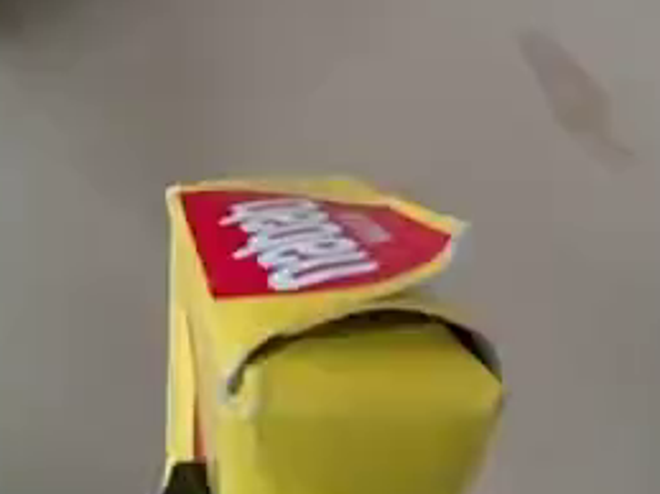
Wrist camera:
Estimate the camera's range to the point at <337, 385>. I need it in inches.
Approximately 4.2 in
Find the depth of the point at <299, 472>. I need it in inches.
Approximately 4.3 in
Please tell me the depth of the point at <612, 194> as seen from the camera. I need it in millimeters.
Approximately 469 mm
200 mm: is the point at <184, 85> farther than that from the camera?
Yes
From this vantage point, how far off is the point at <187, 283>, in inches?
Approximately 6.1 in
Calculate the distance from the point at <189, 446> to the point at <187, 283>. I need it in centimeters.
Approximately 2.8 cm
